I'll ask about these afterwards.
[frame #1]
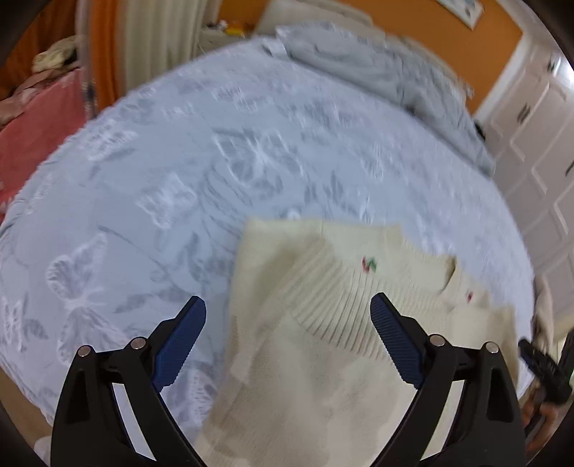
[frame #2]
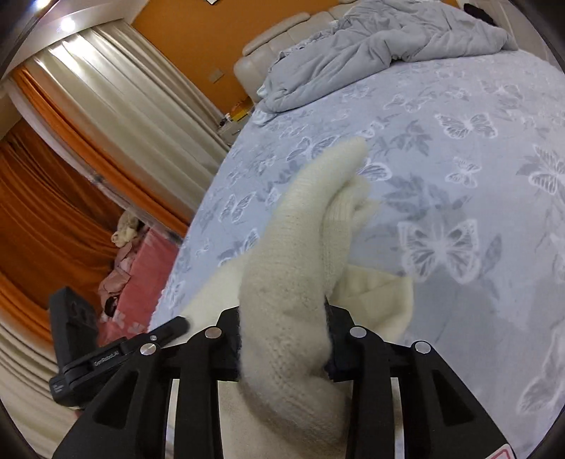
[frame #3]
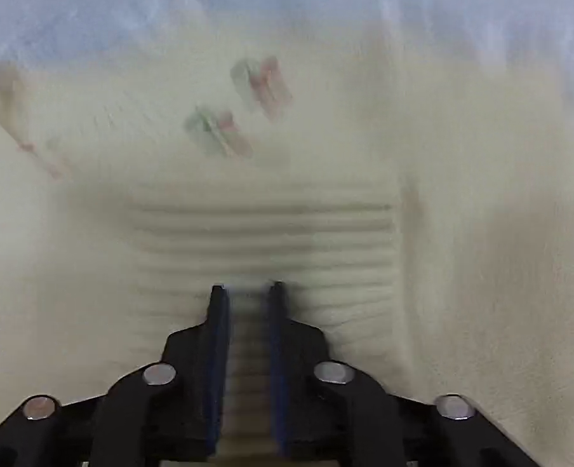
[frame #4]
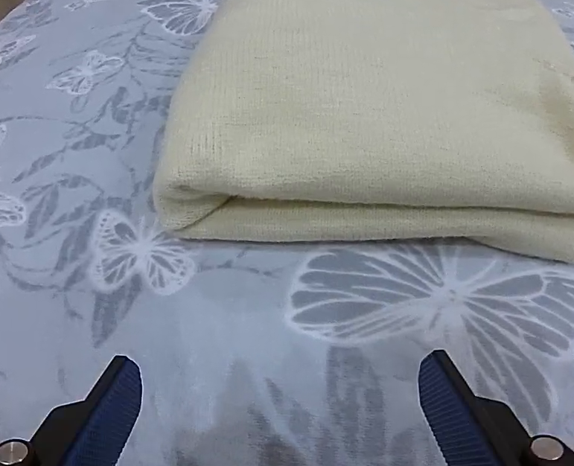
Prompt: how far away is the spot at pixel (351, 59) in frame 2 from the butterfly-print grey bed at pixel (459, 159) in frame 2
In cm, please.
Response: 77.2

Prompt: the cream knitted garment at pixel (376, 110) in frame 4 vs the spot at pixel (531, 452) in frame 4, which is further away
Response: cream knitted garment at pixel (376, 110) in frame 4

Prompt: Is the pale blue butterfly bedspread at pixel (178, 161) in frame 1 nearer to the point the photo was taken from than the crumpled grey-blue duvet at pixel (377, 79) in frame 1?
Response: yes

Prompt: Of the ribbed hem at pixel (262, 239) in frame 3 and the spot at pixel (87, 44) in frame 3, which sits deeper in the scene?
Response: spot at pixel (87, 44) in frame 3

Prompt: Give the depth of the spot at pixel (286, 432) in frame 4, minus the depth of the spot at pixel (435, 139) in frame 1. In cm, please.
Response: -58.9

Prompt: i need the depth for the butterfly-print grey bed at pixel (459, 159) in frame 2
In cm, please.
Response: 25.9

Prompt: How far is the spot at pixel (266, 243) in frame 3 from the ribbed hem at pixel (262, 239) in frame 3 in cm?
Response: 0.2

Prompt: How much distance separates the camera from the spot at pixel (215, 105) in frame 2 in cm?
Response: 192.0

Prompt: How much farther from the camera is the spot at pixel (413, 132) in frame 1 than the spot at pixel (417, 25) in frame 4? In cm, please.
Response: 42.5

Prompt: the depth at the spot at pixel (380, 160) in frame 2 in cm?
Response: 36.9

